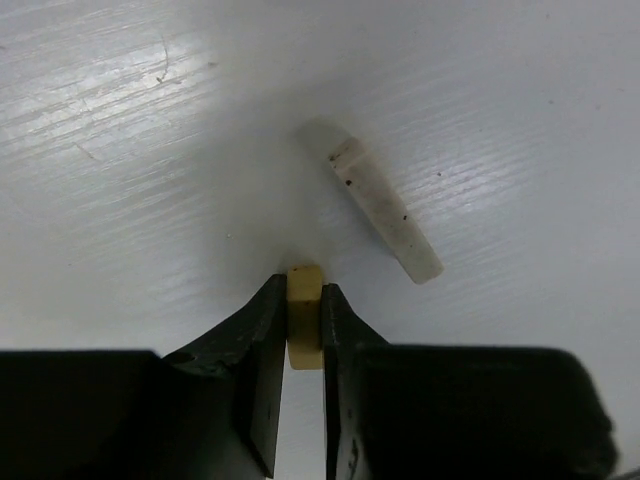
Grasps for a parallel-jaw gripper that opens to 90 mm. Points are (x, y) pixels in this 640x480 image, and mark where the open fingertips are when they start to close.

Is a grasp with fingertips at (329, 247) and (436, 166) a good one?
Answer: Yes

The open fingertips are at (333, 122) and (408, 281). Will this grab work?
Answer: Yes

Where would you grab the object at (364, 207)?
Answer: [[341, 237], [423, 178]]

